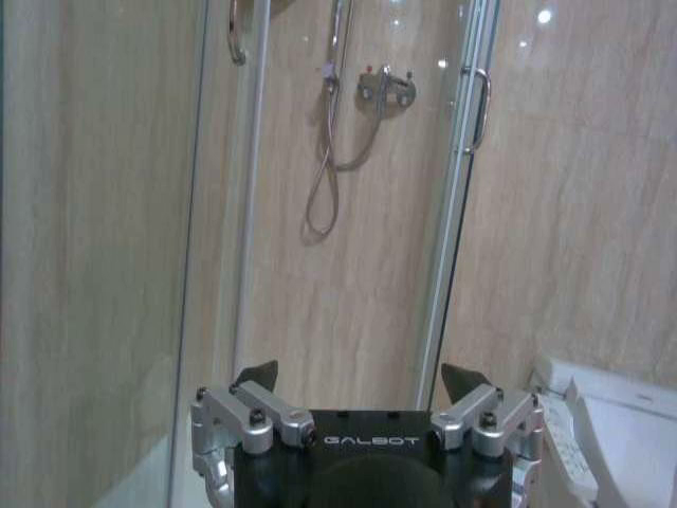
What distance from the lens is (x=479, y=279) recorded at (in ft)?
4.260

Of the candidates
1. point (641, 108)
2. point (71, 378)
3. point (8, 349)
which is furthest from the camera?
point (641, 108)

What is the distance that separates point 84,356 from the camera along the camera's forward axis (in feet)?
2.679

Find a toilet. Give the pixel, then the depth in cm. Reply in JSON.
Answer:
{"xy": [623, 433], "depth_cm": 91.8}

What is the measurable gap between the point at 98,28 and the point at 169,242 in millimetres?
481

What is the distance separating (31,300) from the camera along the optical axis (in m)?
0.663

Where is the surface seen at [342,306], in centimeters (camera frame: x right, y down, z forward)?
(-0.9, 14.5, 136.8)

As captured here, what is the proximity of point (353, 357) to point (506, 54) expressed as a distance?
1.000 meters

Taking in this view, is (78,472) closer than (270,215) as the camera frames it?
Yes

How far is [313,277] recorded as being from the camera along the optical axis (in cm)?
137.6

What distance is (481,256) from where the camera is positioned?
1291 mm

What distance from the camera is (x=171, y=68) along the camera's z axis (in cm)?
98.9

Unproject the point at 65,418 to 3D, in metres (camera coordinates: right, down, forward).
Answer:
(-0.640, 0.277, 0.788)

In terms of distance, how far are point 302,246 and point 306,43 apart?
578mm

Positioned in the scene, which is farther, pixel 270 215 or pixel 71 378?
pixel 270 215

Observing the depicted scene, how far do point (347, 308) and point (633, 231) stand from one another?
1036 millimetres

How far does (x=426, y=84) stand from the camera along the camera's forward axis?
4.173 ft

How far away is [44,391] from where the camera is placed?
0.726 meters
